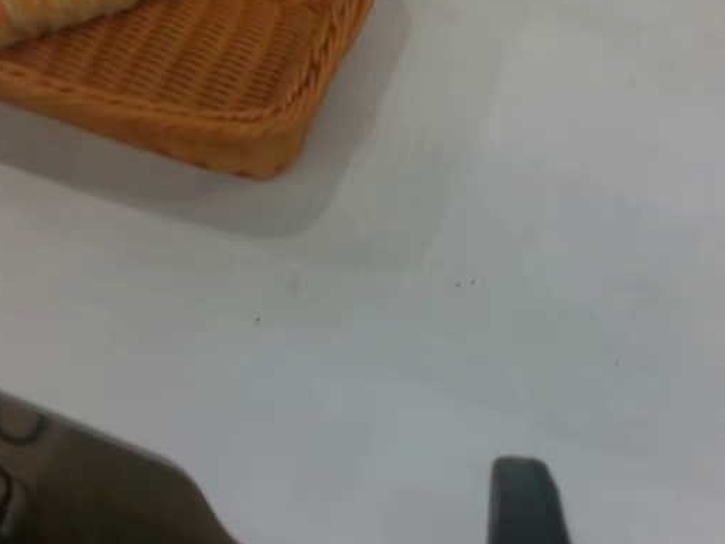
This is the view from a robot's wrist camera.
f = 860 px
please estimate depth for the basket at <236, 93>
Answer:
0.509m
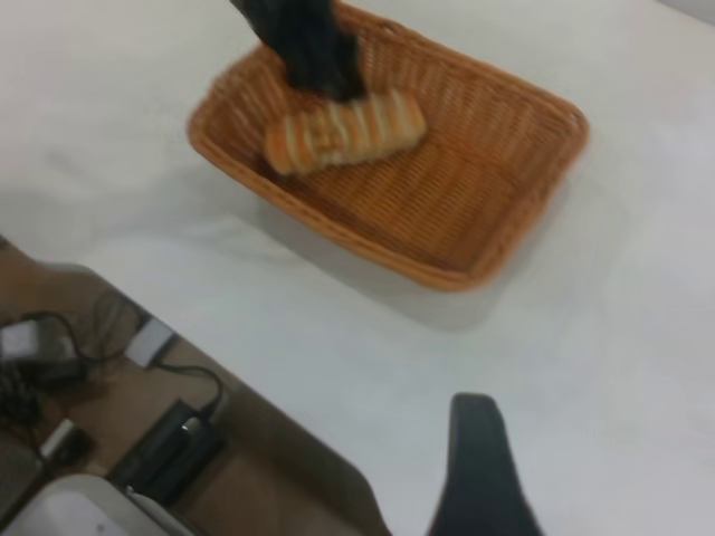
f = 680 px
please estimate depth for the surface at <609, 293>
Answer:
0.576m
